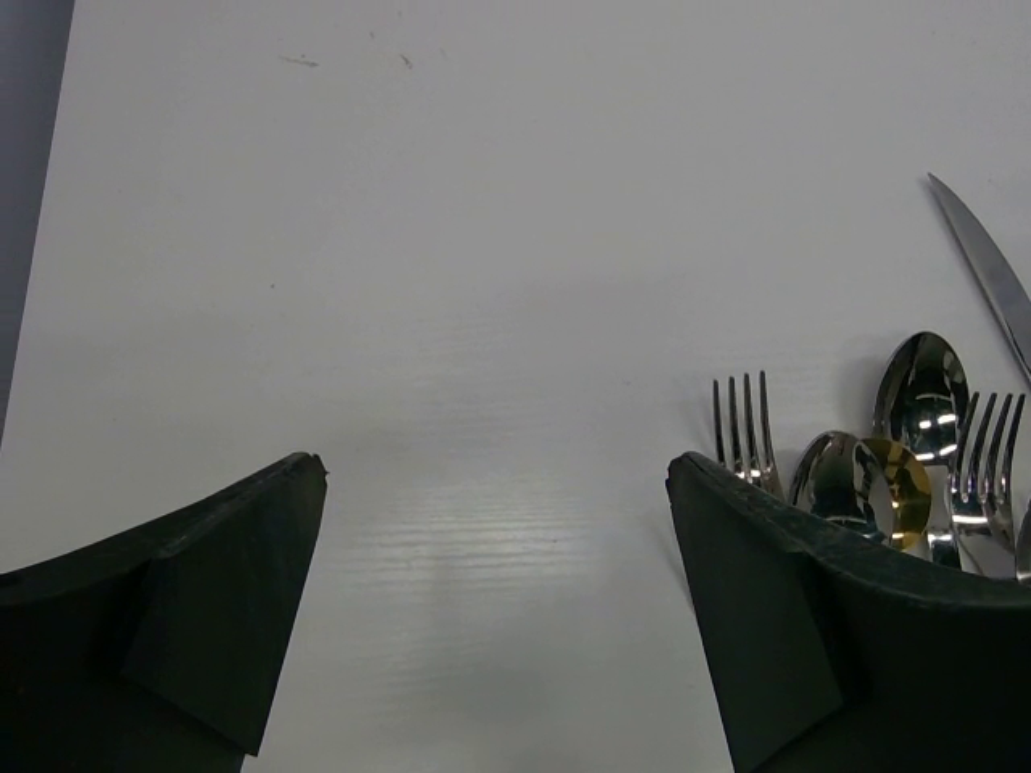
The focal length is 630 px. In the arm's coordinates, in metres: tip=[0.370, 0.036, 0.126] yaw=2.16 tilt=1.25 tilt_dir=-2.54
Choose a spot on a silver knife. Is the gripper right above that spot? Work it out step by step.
Silver knife: at (991, 274)
Where the gripper would land: (517, 533)
Error right in the image ~ 0.215 m
Error up in the image ~ 0.110 m
Image right, in the arm's axes = (cos(yaw), sin(yaw)) = (cos(2.16), sin(2.16)) = (-0.556, 0.831)
Image up, in the arm's axes = (-sin(yaw), cos(yaw)) = (-0.831, -0.556)
Move = error right * image right + error up * image up = 0.215 * (-0.556, 0.831) + 0.110 * (-0.831, -0.556) = (-0.211, 0.118) m
Goal = tip + move = (0.370, 0.036) + (-0.211, 0.118) = (0.159, 0.154) m
Length of the move = sqrt((-0.211)**2 + 0.118**2) = 0.242 m
Lined up (within 0.02 m)? 0.242 >= 0.02, so no
